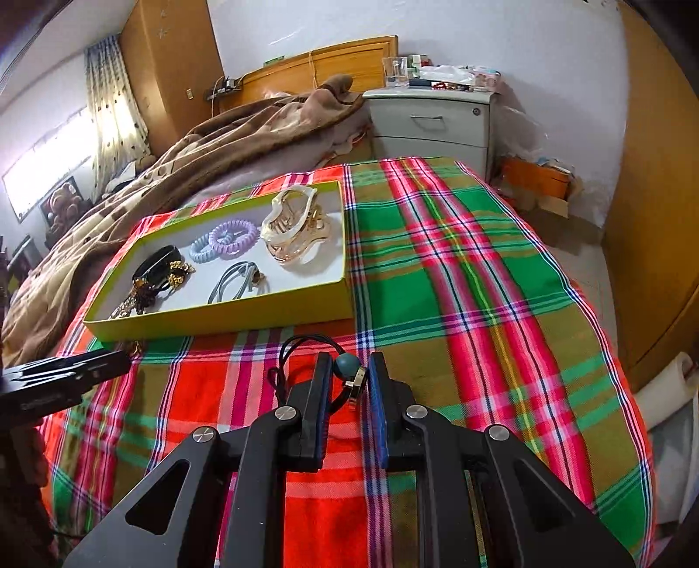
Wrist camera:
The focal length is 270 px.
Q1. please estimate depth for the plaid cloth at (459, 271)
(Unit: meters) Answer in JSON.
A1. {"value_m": 0.183}

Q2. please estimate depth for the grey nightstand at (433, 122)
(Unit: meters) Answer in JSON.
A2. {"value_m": 0.657}

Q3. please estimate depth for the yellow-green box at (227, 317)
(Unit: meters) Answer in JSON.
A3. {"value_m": 0.163}

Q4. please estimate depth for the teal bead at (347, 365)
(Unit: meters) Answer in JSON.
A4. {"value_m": 0.116}

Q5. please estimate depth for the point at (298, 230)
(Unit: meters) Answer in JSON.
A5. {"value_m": 0.195}

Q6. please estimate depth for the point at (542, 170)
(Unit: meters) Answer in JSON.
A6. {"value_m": 0.720}

